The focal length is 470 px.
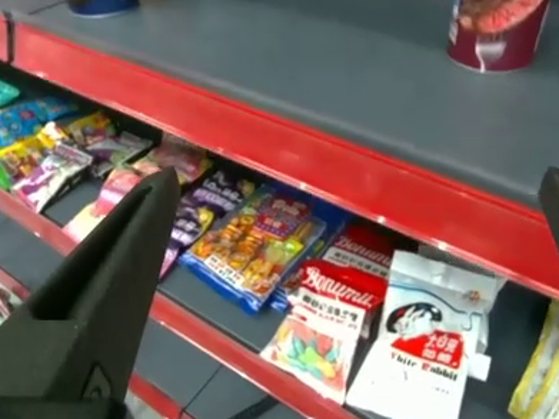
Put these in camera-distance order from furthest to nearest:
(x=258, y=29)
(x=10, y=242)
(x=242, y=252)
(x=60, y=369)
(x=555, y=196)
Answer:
(x=10, y=242) > (x=242, y=252) > (x=258, y=29) > (x=555, y=196) > (x=60, y=369)

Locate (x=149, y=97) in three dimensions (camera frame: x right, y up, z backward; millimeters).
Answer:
(-102, 89, -387)

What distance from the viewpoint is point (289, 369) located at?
2.048 feet

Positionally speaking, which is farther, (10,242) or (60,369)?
(10,242)

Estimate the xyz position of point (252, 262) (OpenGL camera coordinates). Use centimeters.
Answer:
(-3.8, -8.1, -72.3)

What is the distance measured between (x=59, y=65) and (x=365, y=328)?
0.466 metres

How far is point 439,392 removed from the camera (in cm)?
56.0

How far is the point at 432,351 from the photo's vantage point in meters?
0.583

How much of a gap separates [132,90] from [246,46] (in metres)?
0.101

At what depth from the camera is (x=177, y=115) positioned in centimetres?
37.2

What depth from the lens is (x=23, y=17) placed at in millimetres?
474

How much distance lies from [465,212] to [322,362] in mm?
411

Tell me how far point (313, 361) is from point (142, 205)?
1.807 ft

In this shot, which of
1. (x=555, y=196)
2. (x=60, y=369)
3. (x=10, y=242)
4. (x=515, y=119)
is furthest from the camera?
(x=10, y=242)

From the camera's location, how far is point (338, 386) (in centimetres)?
59.6

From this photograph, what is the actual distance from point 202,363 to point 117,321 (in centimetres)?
104.9

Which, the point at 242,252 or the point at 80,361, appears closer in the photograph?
the point at 80,361

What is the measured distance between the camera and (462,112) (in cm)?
30.3

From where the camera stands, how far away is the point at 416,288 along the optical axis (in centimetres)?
63.5

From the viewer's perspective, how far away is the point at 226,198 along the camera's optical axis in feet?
2.790

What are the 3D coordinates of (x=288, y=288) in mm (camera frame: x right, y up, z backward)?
(15, -118, -705)

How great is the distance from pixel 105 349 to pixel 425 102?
11.04 inches
